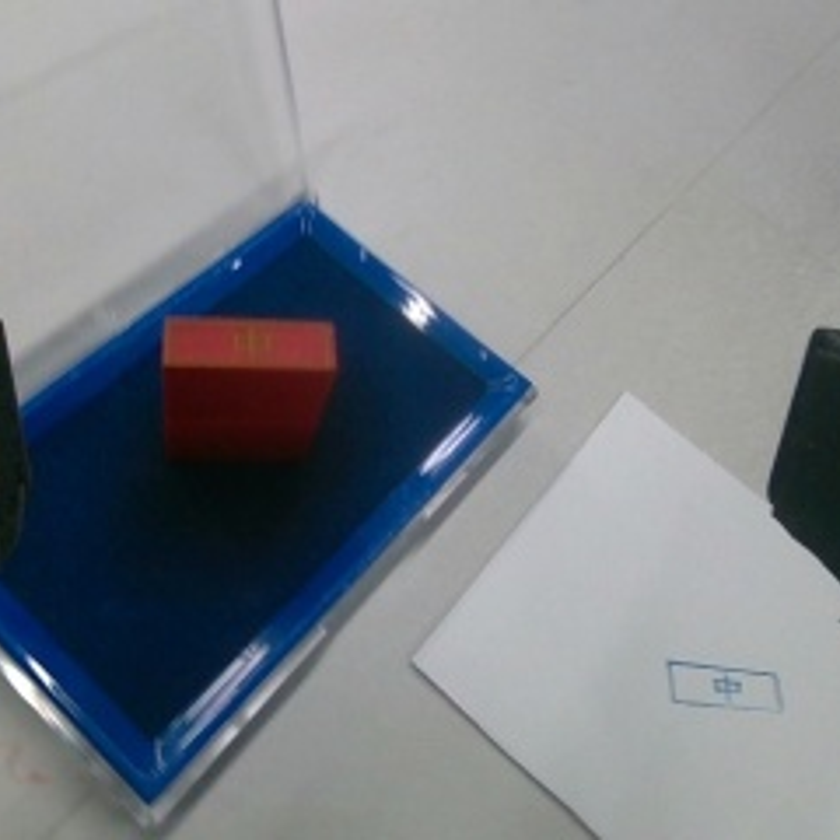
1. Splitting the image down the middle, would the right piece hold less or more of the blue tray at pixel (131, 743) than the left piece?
less
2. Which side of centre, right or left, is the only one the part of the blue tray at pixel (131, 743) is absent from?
right
